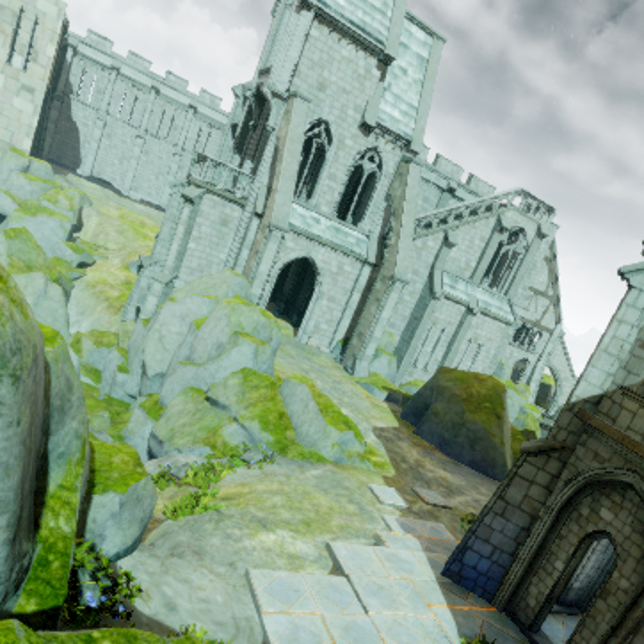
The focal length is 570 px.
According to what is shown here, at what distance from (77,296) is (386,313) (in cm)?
1778

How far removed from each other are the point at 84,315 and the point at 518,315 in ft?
97.4

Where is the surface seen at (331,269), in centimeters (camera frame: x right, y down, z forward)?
(70, -277, 3334)

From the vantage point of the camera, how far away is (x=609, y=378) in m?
11.2

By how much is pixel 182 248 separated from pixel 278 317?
993 centimetres

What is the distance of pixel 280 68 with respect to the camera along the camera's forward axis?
30.2 m

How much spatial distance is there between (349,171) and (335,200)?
1670mm

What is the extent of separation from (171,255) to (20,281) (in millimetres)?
7813

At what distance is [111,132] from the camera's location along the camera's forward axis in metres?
62.1

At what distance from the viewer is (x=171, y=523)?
12.2m

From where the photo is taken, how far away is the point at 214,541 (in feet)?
35.9

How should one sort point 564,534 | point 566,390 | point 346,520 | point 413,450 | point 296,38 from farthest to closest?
point 566,390 → point 296,38 → point 413,450 → point 346,520 → point 564,534

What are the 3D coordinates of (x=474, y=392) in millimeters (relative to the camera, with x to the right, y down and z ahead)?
(7014, 3272, 25327)

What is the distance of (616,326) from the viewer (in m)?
11.2

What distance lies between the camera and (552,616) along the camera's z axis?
12.4 m

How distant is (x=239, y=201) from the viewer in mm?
31642

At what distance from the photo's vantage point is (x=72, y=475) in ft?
21.1

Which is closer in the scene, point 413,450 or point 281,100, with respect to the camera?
point 413,450

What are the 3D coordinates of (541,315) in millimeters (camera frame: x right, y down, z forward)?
(17825, -377, 45030)

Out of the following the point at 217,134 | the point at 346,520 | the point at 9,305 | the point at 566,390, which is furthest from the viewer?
the point at 217,134

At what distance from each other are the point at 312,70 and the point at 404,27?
22.2 feet

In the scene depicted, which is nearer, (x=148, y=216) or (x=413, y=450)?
(x=413, y=450)

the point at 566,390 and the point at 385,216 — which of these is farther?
the point at 566,390
